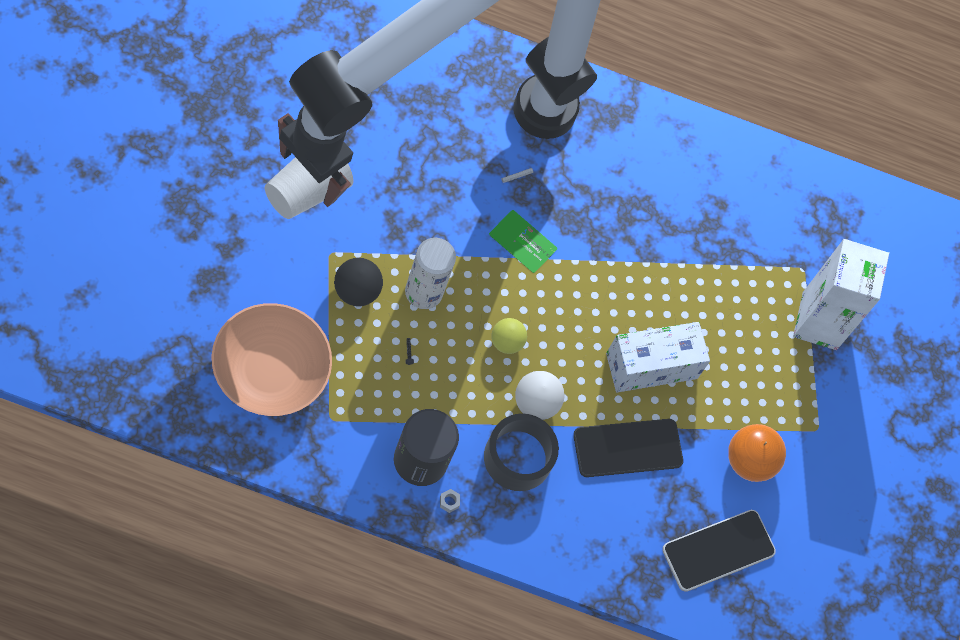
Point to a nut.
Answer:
(453,496)

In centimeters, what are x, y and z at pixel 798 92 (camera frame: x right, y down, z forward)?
(61.4, -43.8, 421.1)

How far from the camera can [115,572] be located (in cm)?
366.5

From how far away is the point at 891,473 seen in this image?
3039 mm

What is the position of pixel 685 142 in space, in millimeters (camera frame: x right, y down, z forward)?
(299, -258, 3182)

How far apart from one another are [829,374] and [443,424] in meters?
0.591

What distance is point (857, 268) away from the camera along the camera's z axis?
9.613 ft

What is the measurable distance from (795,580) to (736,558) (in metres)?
0.087

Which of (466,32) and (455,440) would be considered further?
(466,32)

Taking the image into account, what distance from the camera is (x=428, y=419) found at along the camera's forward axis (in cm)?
284.7

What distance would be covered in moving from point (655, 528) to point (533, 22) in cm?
149.4

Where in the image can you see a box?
[841, 294]

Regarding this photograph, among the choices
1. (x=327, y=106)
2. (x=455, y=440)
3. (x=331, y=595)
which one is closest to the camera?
(x=327, y=106)

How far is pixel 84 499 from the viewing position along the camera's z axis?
3702 millimetres

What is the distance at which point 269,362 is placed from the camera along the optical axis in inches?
116.34

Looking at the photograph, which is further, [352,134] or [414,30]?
[352,134]

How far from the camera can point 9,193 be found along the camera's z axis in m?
2.991

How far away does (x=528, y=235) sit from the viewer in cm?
308.7

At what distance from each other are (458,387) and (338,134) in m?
0.473
